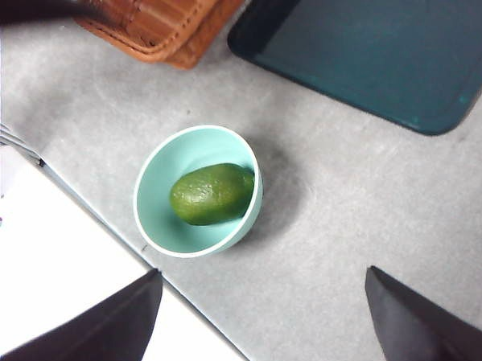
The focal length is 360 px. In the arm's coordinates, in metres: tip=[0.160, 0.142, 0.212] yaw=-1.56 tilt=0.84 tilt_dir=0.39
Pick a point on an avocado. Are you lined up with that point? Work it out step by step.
Avocado: pixel (213, 193)
Going straight down, the gripper lands at: (352, 316)
Offset right in the image ≈ -0.099 m
Offset up in the image ≈ 0.096 m
Image right, in the arm's axes = (cos(yaw), sin(yaw)) = (cos(-1.56), sin(-1.56)) = (0.011, -1.000)
Image up, in the arm's axes = (-sin(yaw), cos(yaw)) = (1.000, 0.011)
Move = offset right · image right + offset up · image up = -0.099 · (0.011, -1.000) + 0.096 · (1.000, 0.011) = (0.095, 0.100) m
Goal = tip + move = (0.160, 0.142) + (0.095, 0.100) = (0.255, 0.242) m
Length of the move = √(0.095² + 0.100²) = 0.138 m
Lined up (within 0.02 m)? 0.138 ≥ 0.02, so no
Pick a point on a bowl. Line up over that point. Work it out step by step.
Bowl: pixel (157, 189)
Going straight down, the gripper lands at: (352, 316)
Offset right in the image ≈ -0.164 m
Offset up in the image ≈ 0.112 m
Image right, in the arm's axes = (cos(yaw), sin(yaw)) = (cos(-1.56), sin(-1.56)) = (0.011, -1.000)
Image up, in the arm's axes = (-sin(yaw), cos(yaw)) = (1.000, 0.011)
Move = offset right · image right + offset up · image up = -0.164 · (0.011, -1.000) + 0.112 · (1.000, 0.011) = (0.110, 0.165) m
Goal = tip + move = (0.160, 0.142) + (0.110, 0.165) = (0.270, 0.307) m
Length of the move = √(0.110² + 0.165²) = 0.198 m
Lined up already (within 0.02 m)? 0.198 ≥ 0.02, so no
